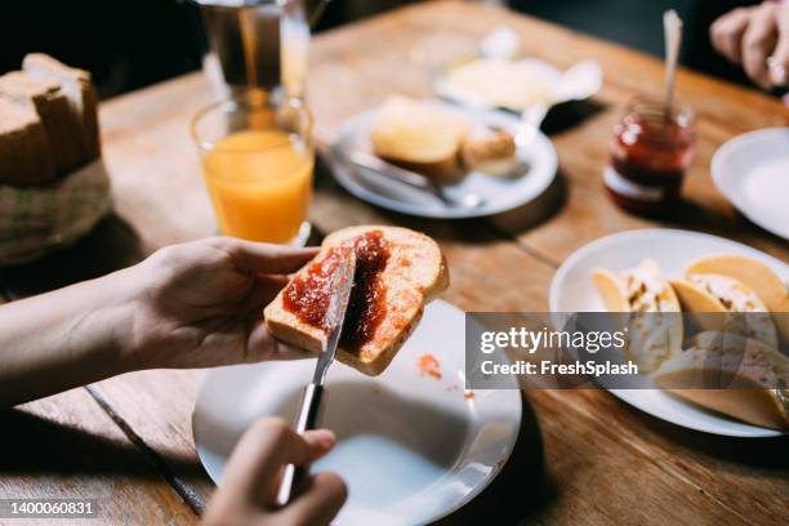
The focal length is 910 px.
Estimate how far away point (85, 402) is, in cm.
60.3
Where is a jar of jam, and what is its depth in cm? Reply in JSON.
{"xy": [650, 156], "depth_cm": 74.5}
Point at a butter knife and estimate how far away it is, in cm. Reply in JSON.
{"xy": [321, 368], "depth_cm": 53.2}
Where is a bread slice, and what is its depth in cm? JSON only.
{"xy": [392, 285], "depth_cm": 59.9}
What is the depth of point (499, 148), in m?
0.800
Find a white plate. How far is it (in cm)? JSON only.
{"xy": [471, 182], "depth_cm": 81.2}
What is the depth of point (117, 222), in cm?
75.8
